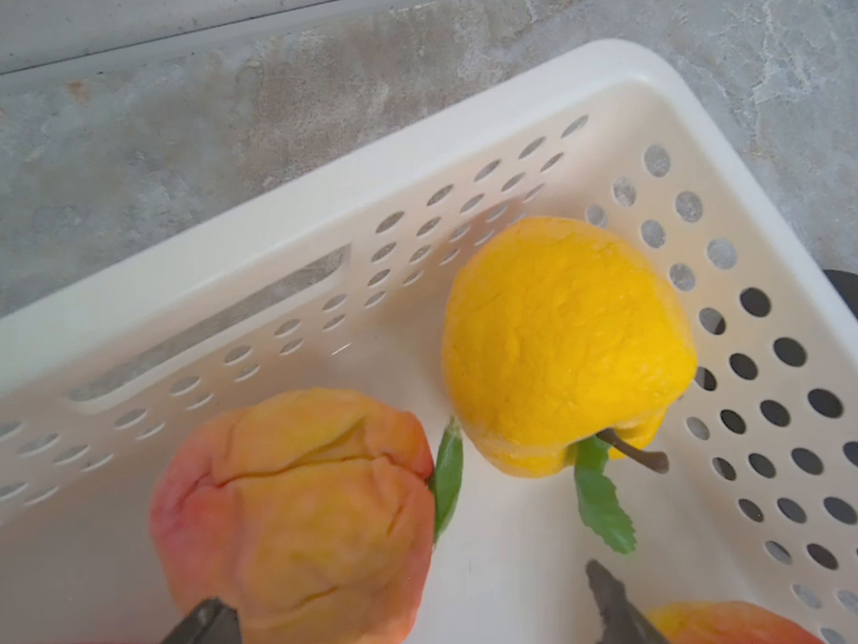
Query: If someone pokes the left side of the orange-pink peach @ (297, 519) from the camera's perspective, does it slide closer or farther with respect to the yellow peach @ (568, 341)? Answer in JSON.
Result: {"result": "closer"}
Query: If the orange-pink peach @ (297, 519) started tipping sideways toward the yellow peach @ (568, 341), which side of the orange-pink peach @ (297, 519), right or left as the camera sees it, would need a brace? Answer in JSON.
Result: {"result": "right"}
Query: Pushing it toward the image centre, which direction does the basket @ (625, 63) go: left or right? Answer in JSON.
Result: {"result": "left"}
